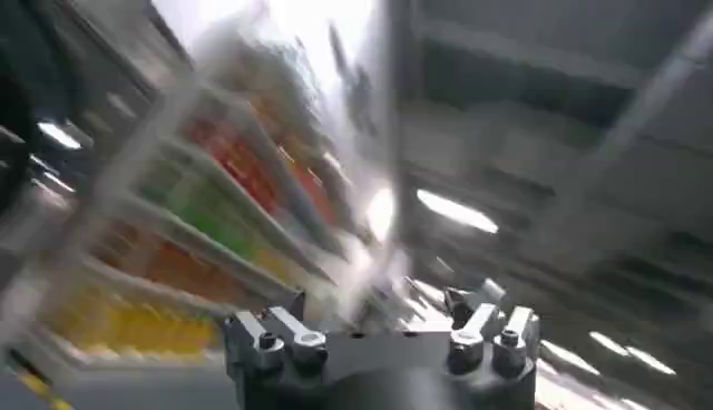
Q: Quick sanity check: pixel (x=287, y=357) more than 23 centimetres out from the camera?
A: nope
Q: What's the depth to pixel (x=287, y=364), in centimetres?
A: 13.5 centimetres
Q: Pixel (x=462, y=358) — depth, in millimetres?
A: 133 millimetres
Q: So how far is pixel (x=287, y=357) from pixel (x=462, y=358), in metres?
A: 0.066 metres
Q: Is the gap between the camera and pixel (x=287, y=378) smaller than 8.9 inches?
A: yep
